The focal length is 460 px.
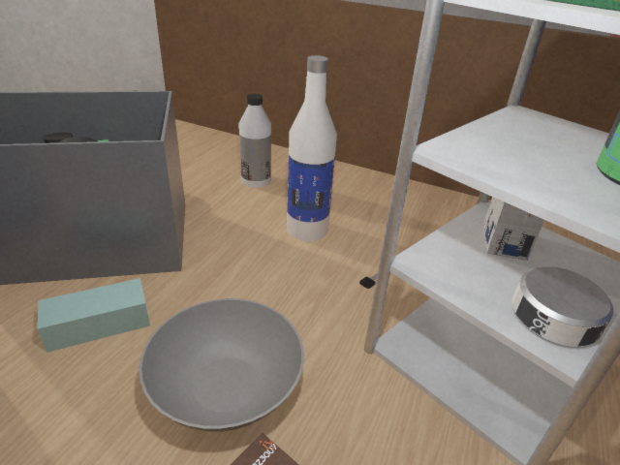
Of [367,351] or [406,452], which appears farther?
[367,351]

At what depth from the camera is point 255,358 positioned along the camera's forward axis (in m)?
0.586

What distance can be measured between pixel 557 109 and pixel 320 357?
0.618m

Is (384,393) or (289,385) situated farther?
(384,393)

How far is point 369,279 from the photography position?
2.391 ft

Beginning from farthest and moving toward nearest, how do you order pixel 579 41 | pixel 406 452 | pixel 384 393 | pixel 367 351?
pixel 579 41
pixel 367 351
pixel 384 393
pixel 406 452

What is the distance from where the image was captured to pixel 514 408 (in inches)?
21.39

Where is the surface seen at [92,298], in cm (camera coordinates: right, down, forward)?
(-28.6, 8.7, 60.6)

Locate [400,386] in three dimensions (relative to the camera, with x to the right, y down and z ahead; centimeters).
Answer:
(11.2, 19.1, 57.1)

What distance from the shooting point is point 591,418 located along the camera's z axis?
21.57 inches

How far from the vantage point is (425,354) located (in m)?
0.603

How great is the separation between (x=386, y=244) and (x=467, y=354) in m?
0.216

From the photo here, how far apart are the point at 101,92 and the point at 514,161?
0.626 meters

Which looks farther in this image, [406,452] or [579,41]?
[579,41]

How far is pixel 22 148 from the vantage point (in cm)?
57.1

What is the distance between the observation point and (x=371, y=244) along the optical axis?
0.811 m

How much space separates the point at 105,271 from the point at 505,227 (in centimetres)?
56.6

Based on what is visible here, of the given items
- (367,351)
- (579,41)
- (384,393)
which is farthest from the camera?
(579,41)

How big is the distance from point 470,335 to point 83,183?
0.562 m

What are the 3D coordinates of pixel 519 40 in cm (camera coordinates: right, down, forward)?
(36.2, -33.2, 79.5)

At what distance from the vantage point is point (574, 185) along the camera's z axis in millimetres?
406

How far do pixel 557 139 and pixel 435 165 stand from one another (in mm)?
163

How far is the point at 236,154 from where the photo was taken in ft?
3.521
